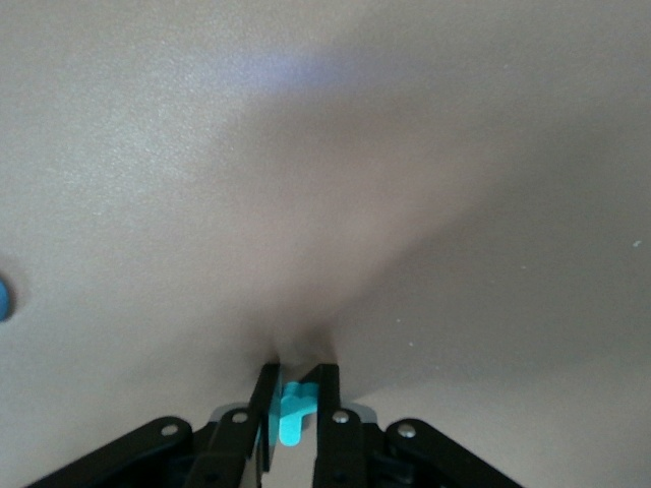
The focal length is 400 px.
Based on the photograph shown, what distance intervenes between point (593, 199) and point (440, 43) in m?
0.075

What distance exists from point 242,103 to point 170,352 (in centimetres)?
9.9

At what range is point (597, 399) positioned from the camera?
6.33 inches

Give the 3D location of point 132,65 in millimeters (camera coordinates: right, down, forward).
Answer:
(-62, -57, 124)

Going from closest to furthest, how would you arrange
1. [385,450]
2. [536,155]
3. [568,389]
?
[385,450] → [536,155] → [568,389]

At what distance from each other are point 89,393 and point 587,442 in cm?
21.2

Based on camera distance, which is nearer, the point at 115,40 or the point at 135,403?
the point at 115,40

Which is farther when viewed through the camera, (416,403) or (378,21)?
(416,403)

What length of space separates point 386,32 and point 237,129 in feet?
0.183

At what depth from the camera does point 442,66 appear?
0.123 metres

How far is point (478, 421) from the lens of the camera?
16.5cm

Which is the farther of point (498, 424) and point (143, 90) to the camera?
point (498, 424)

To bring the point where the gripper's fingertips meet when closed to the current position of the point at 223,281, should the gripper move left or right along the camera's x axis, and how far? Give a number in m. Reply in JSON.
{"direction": "left", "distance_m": 0.028}

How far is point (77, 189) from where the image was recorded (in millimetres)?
136

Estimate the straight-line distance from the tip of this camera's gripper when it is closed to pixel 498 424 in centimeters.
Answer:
8.4

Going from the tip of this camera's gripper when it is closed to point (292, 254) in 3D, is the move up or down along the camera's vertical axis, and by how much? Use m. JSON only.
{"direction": "up", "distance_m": 0.056}

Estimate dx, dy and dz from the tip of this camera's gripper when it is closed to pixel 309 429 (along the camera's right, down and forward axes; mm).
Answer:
(3, 18, 2)

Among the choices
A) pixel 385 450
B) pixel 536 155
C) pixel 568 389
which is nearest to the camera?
pixel 385 450

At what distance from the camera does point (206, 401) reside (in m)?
0.162

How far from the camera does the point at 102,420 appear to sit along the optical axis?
16.5 centimetres

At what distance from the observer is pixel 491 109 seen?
0.416 ft

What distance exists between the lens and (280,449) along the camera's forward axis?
0.170 m

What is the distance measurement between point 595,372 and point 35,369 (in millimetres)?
226

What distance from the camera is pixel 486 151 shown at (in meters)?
0.131

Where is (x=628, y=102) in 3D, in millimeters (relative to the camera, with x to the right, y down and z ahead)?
(97, -46, 126)

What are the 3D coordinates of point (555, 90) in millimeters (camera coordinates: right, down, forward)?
(73, -50, 125)

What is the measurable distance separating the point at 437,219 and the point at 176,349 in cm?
11.2
